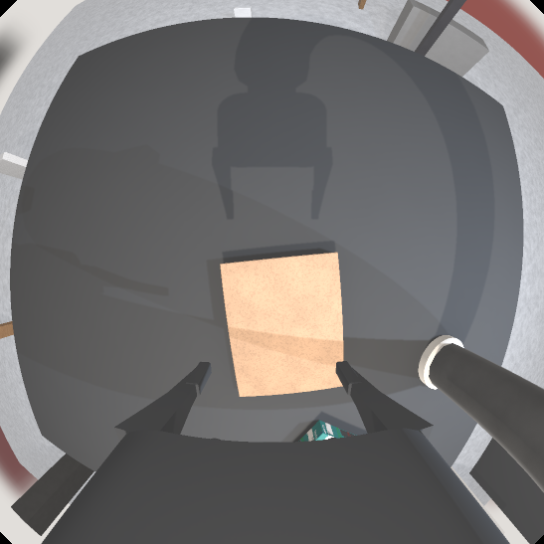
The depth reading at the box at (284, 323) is 0.275 meters.
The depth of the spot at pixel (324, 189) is 0.287 meters.
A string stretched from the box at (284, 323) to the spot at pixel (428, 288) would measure 0.219 meters.
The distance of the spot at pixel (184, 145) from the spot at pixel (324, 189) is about 0.208 meters.
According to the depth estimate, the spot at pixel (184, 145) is 0.287 meters from the camera.
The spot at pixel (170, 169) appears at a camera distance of 0.289 meters.
